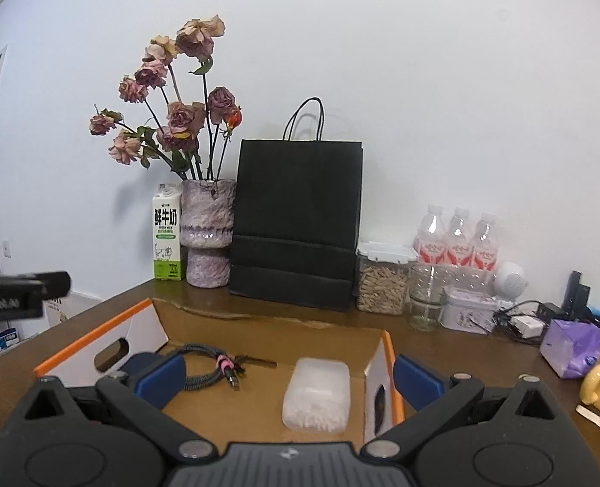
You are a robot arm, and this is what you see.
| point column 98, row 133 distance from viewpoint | 61.2 centimetres |
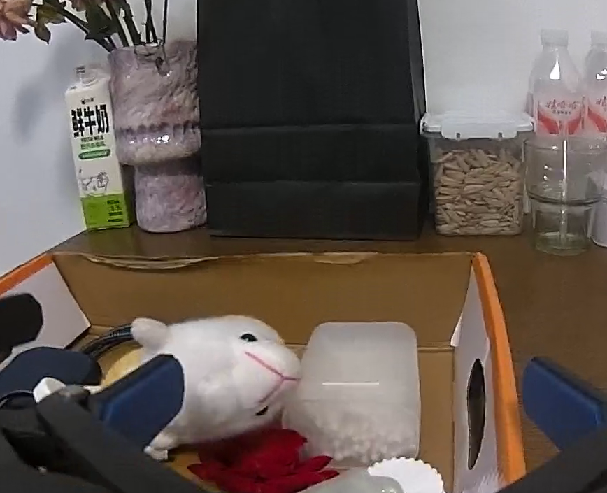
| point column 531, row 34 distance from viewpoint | 54.4 centimetres |
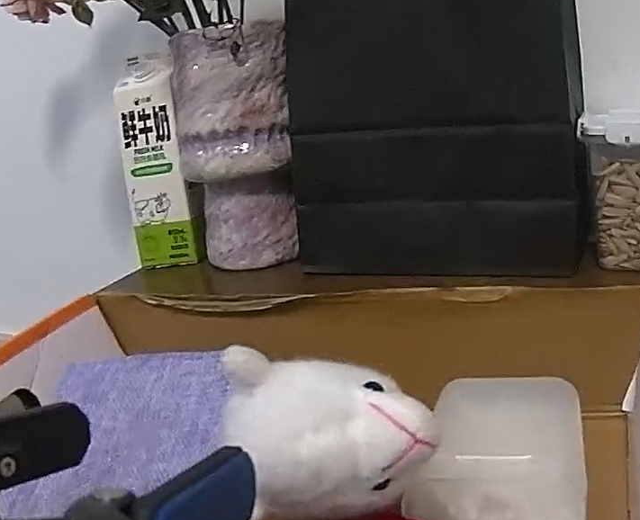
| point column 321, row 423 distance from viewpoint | 17.7 centimetres |
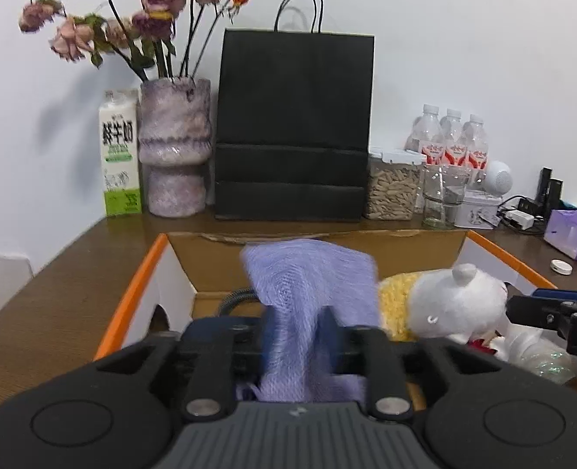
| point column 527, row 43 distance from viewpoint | 54.3 centimetres |
